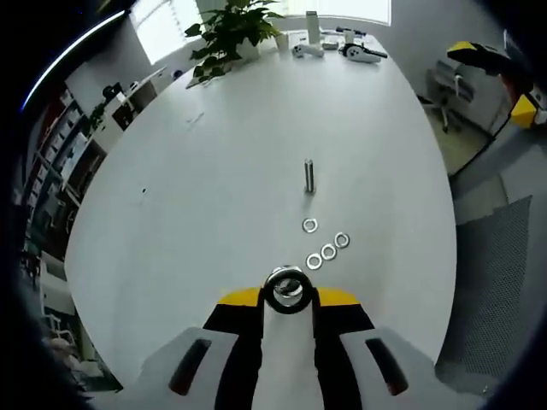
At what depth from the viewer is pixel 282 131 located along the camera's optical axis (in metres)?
0.31

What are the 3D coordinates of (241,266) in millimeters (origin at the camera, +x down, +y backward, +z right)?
(72, -211, -54)

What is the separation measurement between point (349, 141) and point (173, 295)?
367 mm

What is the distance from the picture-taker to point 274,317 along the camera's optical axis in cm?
17.8

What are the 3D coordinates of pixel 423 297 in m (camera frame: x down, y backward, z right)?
(0.110, -0.154, 0.171)

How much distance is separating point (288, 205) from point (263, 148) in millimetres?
121

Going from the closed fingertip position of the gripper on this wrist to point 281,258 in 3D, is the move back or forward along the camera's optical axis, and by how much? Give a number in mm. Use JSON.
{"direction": "forward", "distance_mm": 85}

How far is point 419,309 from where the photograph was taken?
149 millimetres

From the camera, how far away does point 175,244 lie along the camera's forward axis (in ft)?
0.78

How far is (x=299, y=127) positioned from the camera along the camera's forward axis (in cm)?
30.7

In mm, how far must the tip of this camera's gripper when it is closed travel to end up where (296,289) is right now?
67

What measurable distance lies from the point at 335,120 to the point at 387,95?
21.0 centimetres

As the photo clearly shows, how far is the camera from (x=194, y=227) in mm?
246

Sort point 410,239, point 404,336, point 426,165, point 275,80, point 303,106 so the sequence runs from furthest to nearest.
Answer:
point 275,80
point 303,106
point 426,165
point 410,239
point 404,336

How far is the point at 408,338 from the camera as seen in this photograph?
5.33 inches

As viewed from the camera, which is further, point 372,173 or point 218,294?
point 372,173

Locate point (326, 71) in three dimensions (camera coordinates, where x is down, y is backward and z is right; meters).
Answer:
(-0.425, -0.430, 0.125)

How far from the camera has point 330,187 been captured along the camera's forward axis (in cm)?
24.2

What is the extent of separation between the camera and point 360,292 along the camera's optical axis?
17.7 cm

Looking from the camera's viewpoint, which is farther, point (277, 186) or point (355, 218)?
point (277, 186)

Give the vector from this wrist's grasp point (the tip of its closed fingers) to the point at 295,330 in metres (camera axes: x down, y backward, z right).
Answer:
(0.085, -0.044, 0.014)

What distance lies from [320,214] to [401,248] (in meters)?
0.11

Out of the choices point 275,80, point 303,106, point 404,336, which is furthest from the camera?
point 275,80

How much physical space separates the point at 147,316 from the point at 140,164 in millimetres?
380

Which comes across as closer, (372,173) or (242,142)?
(372,173)

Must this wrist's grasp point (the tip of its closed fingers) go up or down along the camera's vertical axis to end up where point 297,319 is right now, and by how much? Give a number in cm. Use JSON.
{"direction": "down", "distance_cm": 7.3}

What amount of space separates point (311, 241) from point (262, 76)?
1.745 ft
